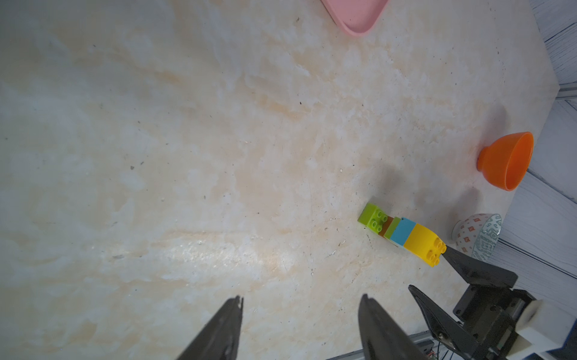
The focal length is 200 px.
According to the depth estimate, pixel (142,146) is six inches from the camera.
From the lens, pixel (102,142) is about six inches away.
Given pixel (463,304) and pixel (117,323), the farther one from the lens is pixel (463,304).
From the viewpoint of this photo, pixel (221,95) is seven inches away.
